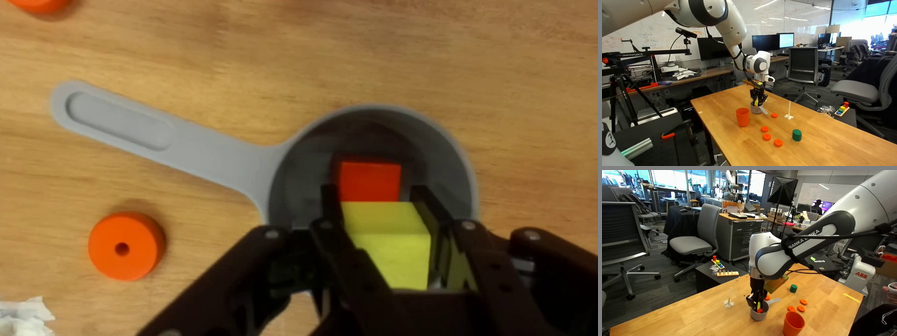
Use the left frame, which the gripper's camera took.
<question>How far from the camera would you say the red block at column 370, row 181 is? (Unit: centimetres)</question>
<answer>17.0 centimetres</answer>
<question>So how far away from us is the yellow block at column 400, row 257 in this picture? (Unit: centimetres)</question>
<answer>13.7 centimetres</answer>
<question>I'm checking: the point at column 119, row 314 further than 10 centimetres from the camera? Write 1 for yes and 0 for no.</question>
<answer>1</answer>
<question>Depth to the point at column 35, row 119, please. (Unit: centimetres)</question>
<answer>19.1 centimetres</answer>
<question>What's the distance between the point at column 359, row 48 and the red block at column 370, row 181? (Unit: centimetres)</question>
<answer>7.2 centimetres</answer>
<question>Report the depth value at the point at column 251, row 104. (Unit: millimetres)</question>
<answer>193 millimetres</answer>
